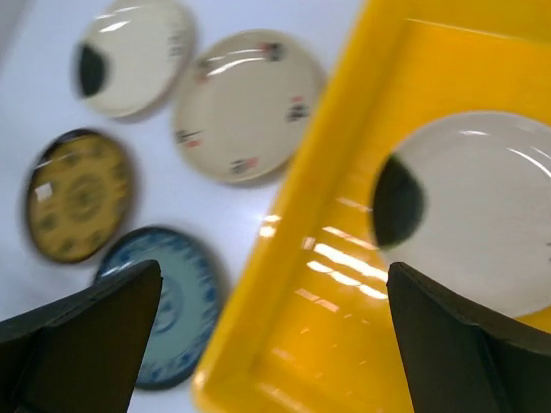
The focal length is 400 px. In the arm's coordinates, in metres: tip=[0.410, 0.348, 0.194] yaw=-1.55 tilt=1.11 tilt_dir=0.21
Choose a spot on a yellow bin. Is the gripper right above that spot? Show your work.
Yellow bin: pixel (300, 375)
Going straight down, the gripper lands at: (359, 287)
Gap right in the picture ≈ -0.050 m
Gap up in the picture ≈ -0.069 m
Picture right, in the arm's axes = (cos(yaw), sin(yaw)) = (cos(-1.55), sin(-1.55)) = (0.021, -1.000)
Picture up, in the arm's axes = (-sin(yaw), cos(yaw)) = (1.000, 0.021)
Move = gap right × picture right + gap up × picture up = -0.050 × (0.021, -1.000) + (-0.069) × (1.000, 0.021) = (-0.070, 0.049) m
New position = tip + move = (0.410, 0.348) + (-0.070, 0.049) = (0.340, 0.397) m
Distance to move = √((-0.070)² + 0.049²) = 0.085 m
Lined up (within 0.02 m)? 0.085 ≥ 0.02, so no
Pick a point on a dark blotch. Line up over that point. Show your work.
Dark blotch: pixel (398, 196)
Going straight down, the gripper lands at: (359, 287)
Gap right in the picture ≈ 0.033 m
Gap up in the picture ≈ 0.068 m
Picture right, in the arm's axes = (cos(yaw), sin(yaw)) = (cos(-1.55), sin(-1.55)) = (0.021, -1.000)
Picture up, in the arm's axes = (-sin(yaw), cos(yaw)) = (1.000, 0.021)
Move = gap right × picture right + gap up × picture up = 0.033 × (0.021, -1.000) + 0.068 × (1.000, 0.021) = (0.069, -0.032) m
New position = tip + move = (0.410, 0.348) + (0.069, -0.032) = (0.479, 0.316) m
Distance to move = √(0.069² + (-0.032)²) = 0.076 m
Lined up already (within 0.02 m)? 0.076 ≥ 0.02, so no
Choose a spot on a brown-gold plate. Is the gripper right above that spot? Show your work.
Brown-gold plate: pixel (81, 183)
Going straight down, the gripper lands at: (359, 287)
Gap right in the picture ≈ -0.301 m
Gap up in the picture ≈ 0.113 m
Picture right, in the arm's axes = (cos(yaw), sin(yaw)) = (cos(-1.55), sin(-1.55)) = (0.021, -1.000)
Picture up, in the arm's axes = (-sin(yaw), cos(yaw)) = (1.000, 0.021)
Move = gap right × picture right + gap up × picture up = -0.301 × (0.021, -1.000) + 0.113 × (1.000, 0.021) = (0.107, 0.303) m
New position = tip + move = (0.410, 0.348) + (0.107, 0.303) = (0.517, 0.651) m
Distance to move = √(0.107² + 0.303²) = 0.321 m
Lined up (within 0.02 m)? 0.321 ≥ 0.02, so no
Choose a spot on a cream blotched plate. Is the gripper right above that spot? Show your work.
Cream blotched plate: pixel (249, 95)
Going straight down, the gripper lands at: (359, 287)
Gap right in the picture ≈ -0.099 m
Gap up in the picture ≈ 0.182 m
Picture right, in the arm's axes = (cos(yaw), sin(yaw)) = (cos(-1.55), sin(-1.55)) = (0.021, -1.000)
Picture up, in the arm's axes = (-sin(yaw), cos(yaw)) = (1.000, 0.021)
Move = gap right × picture right + gap up × picture up = -0.099 × (0.021, -1.000) + 0.182 × (1.000, 0.021) = (0.180, 0.103) m
New position = tip + move = (0.410, 0.348) + (0.180, 0.103) = (0.590, 0.451) m
Distance to move = √(0.180² + 0.103²) = 0.207 m
Lined up (within 0.02 m)? 0.207 ≥ 0.02, so no
